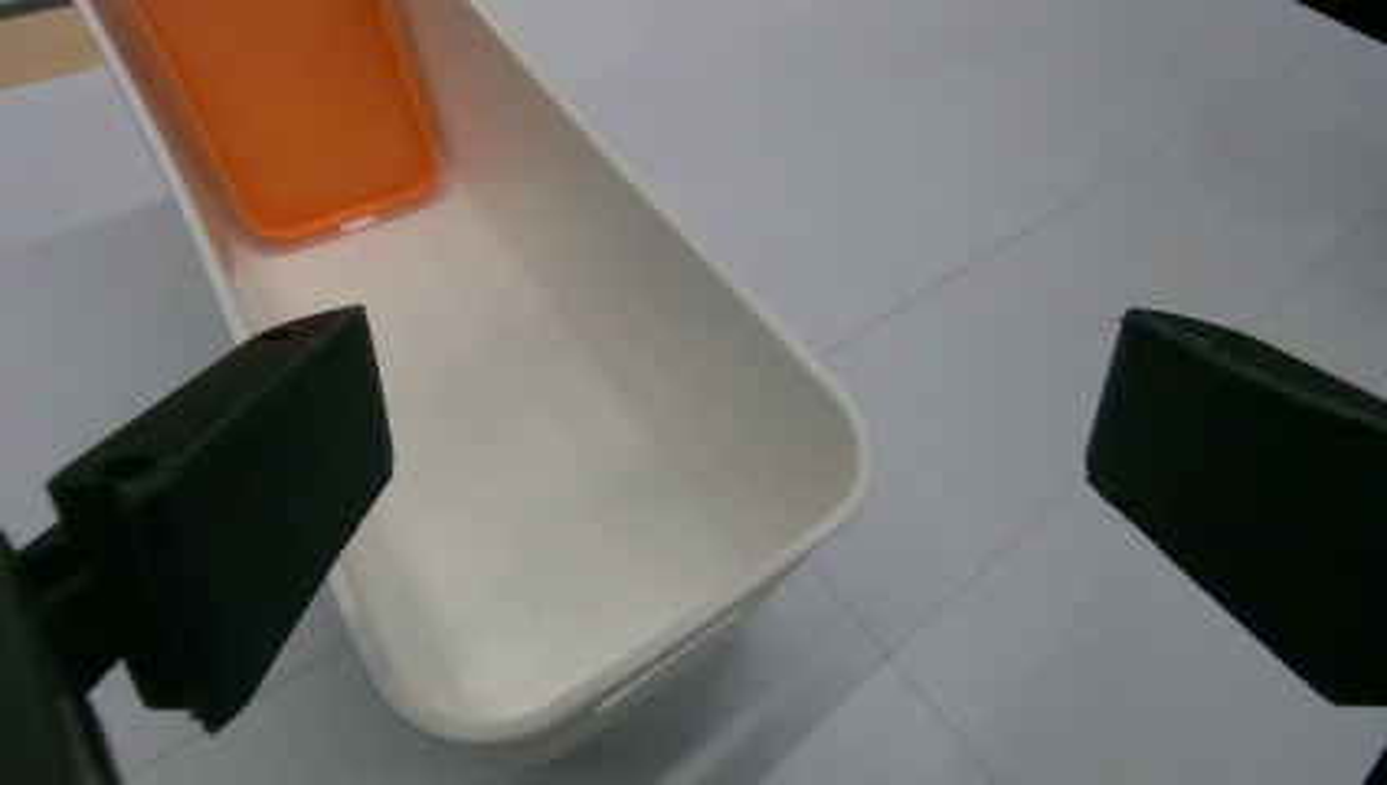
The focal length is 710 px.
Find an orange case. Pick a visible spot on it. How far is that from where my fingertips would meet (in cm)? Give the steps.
Where the fingertips would meet: pixel (725, 362), depth ≈ 10.8 cm
Orange case: pixel (286, 67), depth ≈ 24.6 cm
Forward = object depth − fingertip depth = 24.6 − 10.8 = 13.8 cm
Right of the fingertips ≈ -14.7 cm
Down from the fingertips ≈ -10.9 cm
Total distance = √(forward² + right² + down²) = √(13.8² + (-14.7)² + (-10.9)²) = 22.9 cm
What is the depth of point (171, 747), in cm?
17.7
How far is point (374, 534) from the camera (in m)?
0.211
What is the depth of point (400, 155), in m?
0.278
